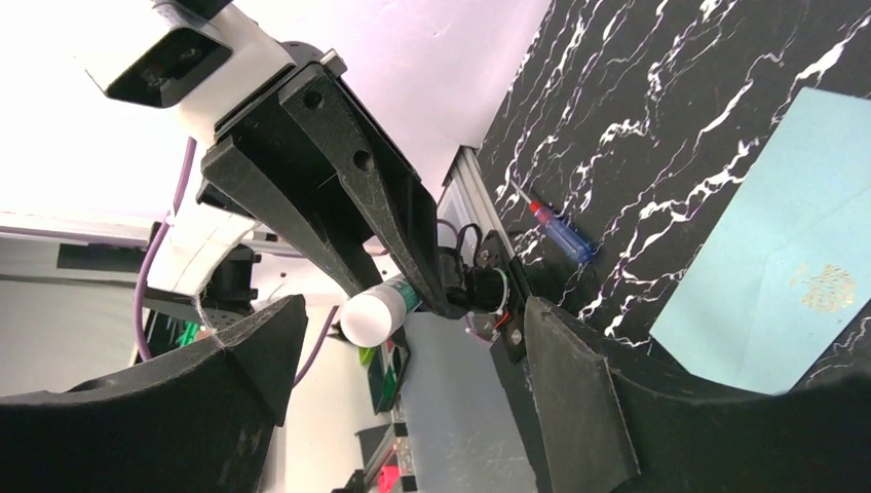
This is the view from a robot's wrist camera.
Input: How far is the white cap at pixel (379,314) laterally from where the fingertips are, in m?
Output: Left by 0.015 meters
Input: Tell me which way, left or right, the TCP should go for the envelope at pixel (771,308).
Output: Right
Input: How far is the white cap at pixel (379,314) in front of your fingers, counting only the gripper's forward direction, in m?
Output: 0.016 meters
